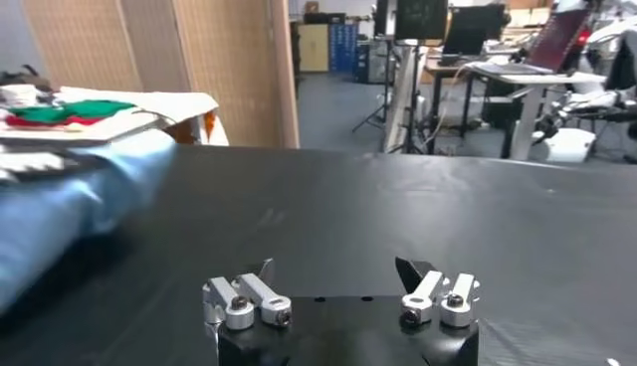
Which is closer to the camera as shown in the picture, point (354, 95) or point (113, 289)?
point (113, 289)

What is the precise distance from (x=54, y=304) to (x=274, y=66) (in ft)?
5.960

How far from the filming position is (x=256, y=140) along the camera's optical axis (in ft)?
6.779

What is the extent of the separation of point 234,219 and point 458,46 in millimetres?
2952

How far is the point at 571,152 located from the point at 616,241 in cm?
254.5

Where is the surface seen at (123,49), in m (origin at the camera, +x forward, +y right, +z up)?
(2.005, -1.212, 0.860)

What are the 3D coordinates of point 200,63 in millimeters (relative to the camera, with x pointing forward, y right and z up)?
(1770, -649, 680)

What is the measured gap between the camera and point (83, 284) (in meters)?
0.316

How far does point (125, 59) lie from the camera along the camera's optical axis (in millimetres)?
2030

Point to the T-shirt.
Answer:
[59,205]

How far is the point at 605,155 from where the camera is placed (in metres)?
2.611

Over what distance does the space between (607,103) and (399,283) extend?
6.352ft

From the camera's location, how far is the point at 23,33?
3022 mm

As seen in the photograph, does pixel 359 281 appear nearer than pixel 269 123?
Yes

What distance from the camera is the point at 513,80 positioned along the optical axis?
50.77 inches

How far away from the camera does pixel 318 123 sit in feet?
12.245

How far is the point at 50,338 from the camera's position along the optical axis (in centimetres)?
26.2
